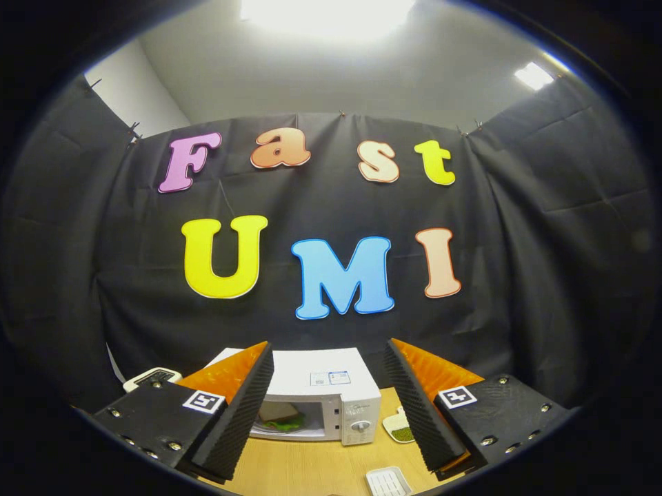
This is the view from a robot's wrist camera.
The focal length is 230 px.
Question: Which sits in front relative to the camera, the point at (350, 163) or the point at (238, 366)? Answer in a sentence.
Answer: The point at (238, 366) is nearer the lens.

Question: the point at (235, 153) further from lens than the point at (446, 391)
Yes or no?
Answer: yes

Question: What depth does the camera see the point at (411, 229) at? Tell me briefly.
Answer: Around 79.1cm.

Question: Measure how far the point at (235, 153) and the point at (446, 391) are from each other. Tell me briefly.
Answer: Straight line: 91.1cm.

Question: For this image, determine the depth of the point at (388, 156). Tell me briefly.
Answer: 82.4cm.

